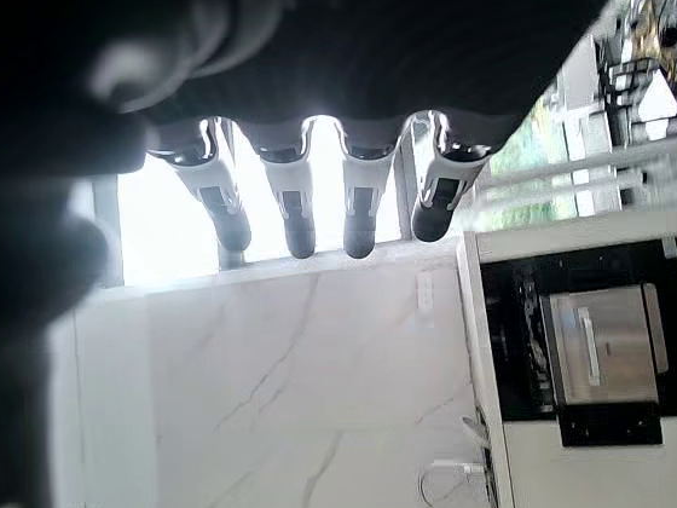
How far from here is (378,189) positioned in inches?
5.35

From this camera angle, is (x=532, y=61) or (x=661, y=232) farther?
(x=661, y=232)

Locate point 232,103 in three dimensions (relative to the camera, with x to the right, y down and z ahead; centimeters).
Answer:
(-1.8, -2.5, 6.4)

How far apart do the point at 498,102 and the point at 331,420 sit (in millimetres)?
1067

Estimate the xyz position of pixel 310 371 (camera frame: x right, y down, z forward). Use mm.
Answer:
(-80, 332, 1057)

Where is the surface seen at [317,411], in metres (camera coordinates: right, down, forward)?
(-0.058, 0.436, 1.036)

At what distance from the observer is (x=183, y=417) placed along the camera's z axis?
1.103m

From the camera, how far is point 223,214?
0.421 ft

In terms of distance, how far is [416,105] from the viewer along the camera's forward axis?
2.90 inches

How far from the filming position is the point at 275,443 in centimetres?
104.5

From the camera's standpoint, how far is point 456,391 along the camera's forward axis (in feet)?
3.214

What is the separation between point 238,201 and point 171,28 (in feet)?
0.261

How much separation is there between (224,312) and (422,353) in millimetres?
587

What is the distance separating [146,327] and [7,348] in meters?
1.252

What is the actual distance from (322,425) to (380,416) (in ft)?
0.530

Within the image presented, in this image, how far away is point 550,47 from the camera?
0.212ft

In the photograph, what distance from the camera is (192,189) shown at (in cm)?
11.7

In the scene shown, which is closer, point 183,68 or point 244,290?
point 183,68

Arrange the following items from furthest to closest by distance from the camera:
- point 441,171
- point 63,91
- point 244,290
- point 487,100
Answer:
point 244,290, point 441,171, point 487,100, point 63,91

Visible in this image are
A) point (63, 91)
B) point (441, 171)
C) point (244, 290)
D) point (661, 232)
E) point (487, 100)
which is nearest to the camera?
point (63, 91)

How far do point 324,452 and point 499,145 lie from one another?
108.3 centimetres

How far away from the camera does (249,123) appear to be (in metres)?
0.078

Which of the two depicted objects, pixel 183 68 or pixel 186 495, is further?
pixel 186 495
